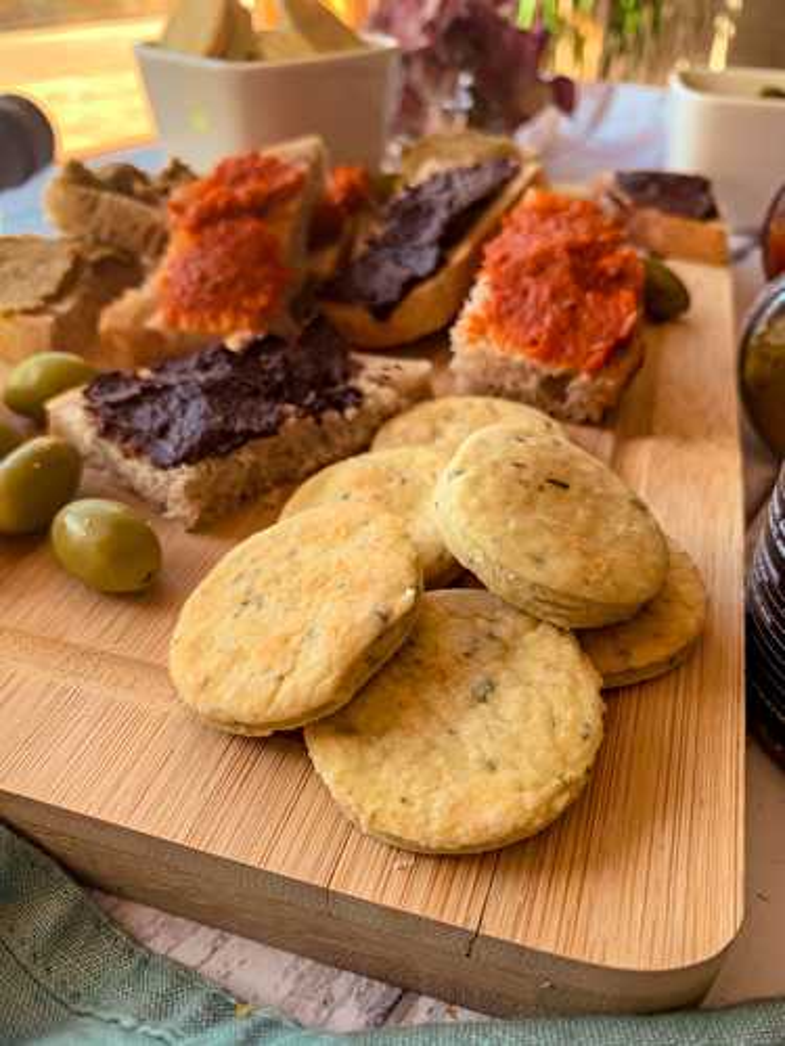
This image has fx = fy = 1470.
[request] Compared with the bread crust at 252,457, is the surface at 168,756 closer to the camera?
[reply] yes
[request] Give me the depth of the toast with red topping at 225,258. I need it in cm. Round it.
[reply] 38
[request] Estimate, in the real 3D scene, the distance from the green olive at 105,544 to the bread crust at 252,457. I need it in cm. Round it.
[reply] 4
